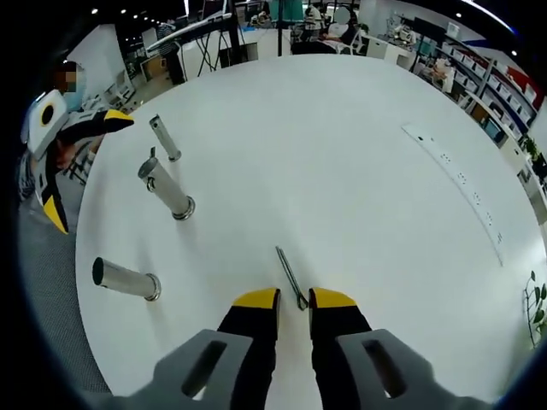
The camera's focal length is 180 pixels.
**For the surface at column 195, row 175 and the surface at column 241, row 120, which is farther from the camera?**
The surface at column 241, row 120.

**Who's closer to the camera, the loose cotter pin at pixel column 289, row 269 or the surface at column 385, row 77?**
The loose cotter pin at pixel column 289, row 269.

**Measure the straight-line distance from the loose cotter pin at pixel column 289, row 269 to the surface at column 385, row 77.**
Approximately 591 mm.

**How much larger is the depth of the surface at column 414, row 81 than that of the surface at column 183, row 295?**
Approximately 303 mm.

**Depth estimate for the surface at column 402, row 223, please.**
Approximately 151 mm.

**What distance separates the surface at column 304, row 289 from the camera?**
Approximately 126 mm.

